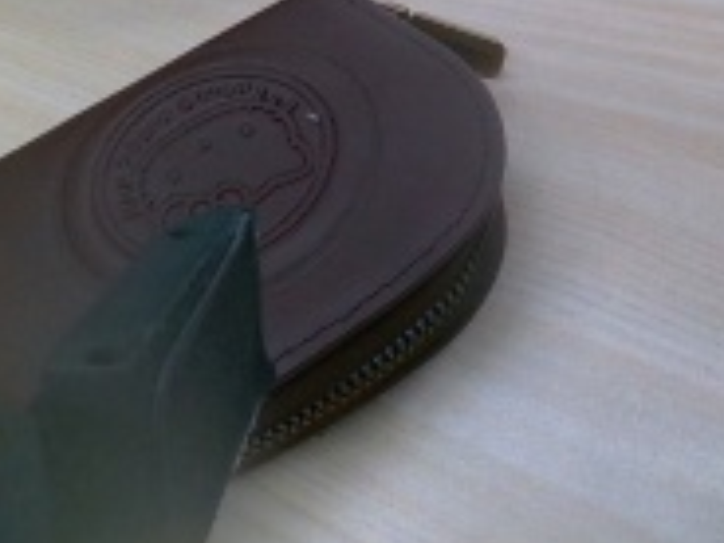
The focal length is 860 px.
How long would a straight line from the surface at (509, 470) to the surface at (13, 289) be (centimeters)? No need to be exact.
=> Approximately 10 centimeters.
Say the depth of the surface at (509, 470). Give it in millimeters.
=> Approximately 152 millimeters.
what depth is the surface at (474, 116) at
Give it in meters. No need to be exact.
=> Approximately 0.16 meters.
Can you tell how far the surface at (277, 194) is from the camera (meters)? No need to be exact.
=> Approximately 0.16 meters.
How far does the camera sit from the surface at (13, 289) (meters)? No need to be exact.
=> Approximately 0.16 meters.
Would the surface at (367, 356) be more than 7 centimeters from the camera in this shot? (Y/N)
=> Y.
